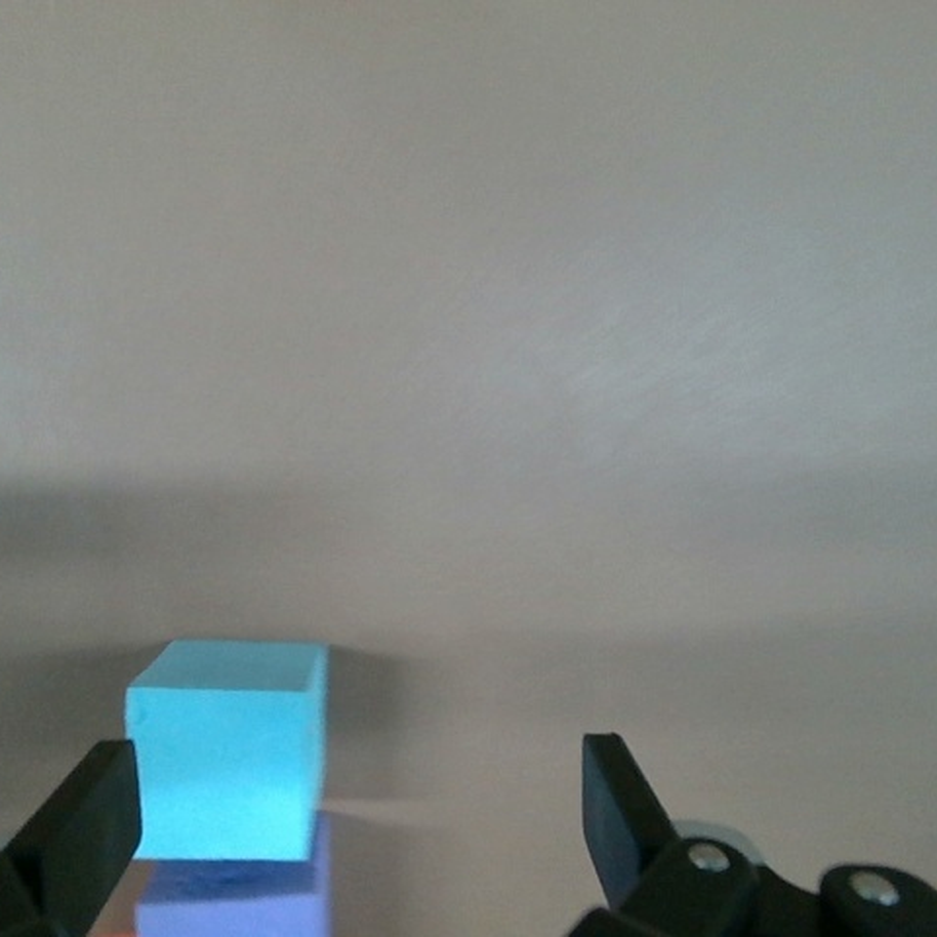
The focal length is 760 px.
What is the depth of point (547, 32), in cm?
30.0
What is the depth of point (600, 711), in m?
0.31
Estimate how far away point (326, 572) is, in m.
0.31
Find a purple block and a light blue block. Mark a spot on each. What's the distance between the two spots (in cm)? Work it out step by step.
Purple block: at (194, 896), depth ≈ 25.4 cm
Light blue block: at (223, 713), depth ≈ 24.5 cm
Offset across the image ≈ 6.7 cm
Depth offset = 25.4 − 24.5 = 0.9 cm
Straight-line distance = √(offset across the image² + depth offset²) = √(6.7² + 0.9²) = 6.8 cm
